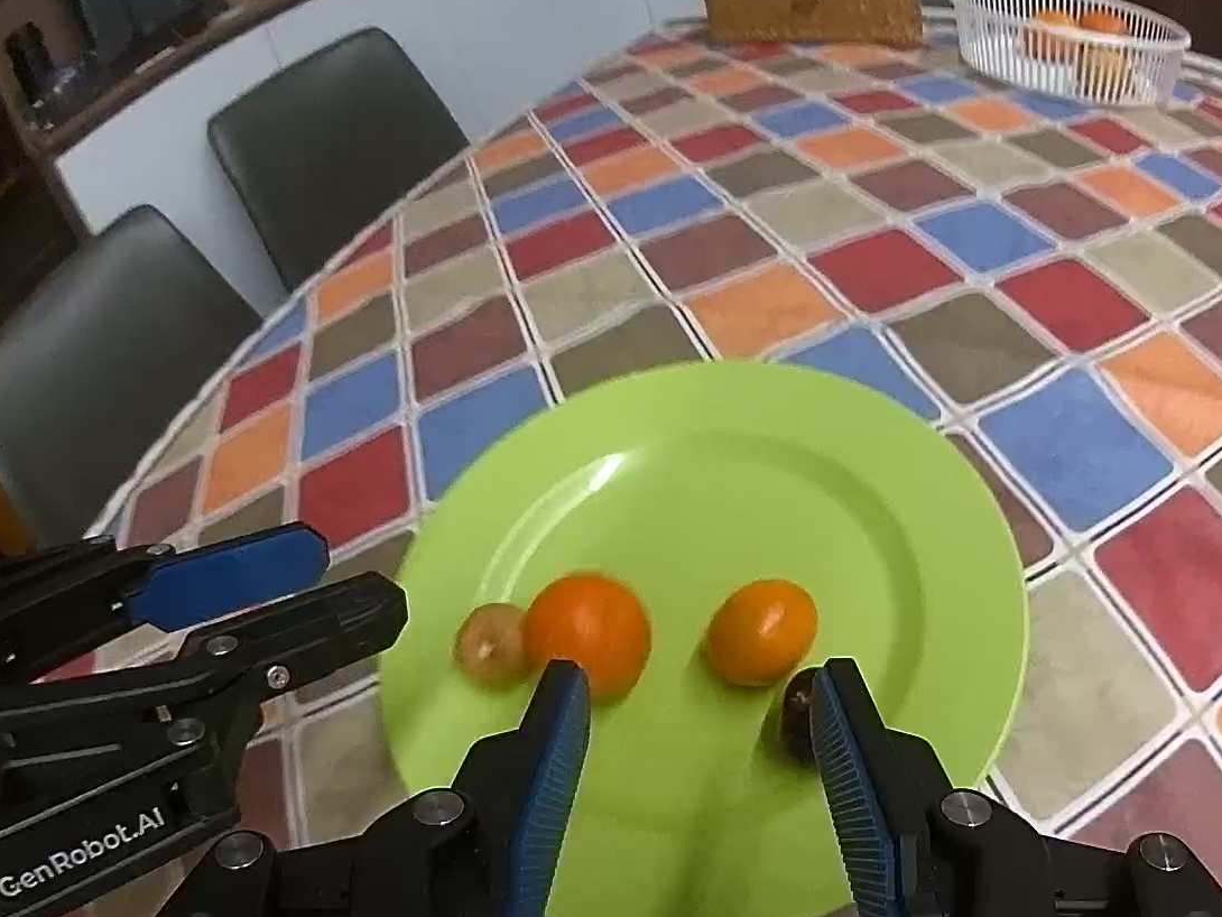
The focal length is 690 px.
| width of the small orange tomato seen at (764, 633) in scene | 3.8 centimeters |
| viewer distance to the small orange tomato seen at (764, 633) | 19.8 centimeters |
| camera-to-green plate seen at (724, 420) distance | 27.6 centimeters |
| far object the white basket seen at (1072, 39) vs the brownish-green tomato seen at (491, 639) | the white basket |
